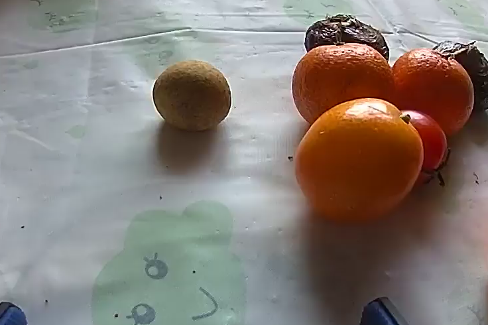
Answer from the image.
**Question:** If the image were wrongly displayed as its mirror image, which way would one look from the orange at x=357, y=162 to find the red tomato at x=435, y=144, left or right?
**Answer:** Left

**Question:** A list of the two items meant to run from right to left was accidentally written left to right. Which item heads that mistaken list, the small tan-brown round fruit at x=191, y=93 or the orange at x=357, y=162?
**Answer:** The small tan-brown round fruit

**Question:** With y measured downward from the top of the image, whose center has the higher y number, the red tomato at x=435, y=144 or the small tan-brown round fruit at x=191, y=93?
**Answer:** The red tomato

